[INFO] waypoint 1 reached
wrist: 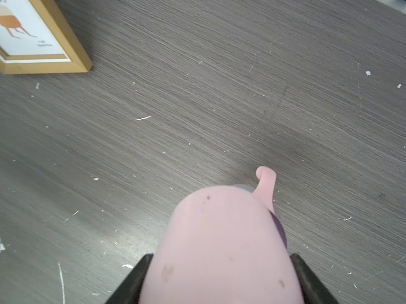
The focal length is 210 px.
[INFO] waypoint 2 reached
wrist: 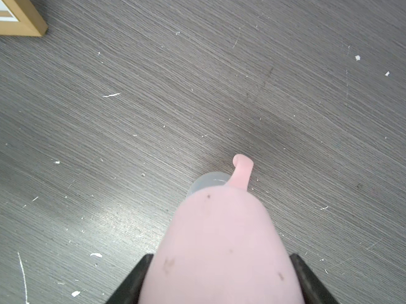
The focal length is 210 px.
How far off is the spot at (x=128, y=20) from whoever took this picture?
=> approximately 11.8 in
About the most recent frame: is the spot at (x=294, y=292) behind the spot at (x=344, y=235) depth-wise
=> no
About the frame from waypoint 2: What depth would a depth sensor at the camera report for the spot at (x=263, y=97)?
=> approximately 11.4 in
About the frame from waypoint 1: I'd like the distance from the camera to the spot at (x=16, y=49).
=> approximately 13.0 in
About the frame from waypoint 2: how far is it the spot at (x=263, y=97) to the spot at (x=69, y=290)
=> approximately 14.9 in
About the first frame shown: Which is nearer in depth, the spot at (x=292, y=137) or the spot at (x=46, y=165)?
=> the spot at (x=292, y=137)
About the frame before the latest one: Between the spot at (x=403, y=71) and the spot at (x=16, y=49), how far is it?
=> approximately 23.0 in
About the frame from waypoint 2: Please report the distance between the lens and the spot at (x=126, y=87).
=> approximately 12.0 in
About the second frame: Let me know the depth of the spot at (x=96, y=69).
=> approximately 12.0 in
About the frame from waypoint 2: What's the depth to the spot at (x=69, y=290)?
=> approximately 12.7 in
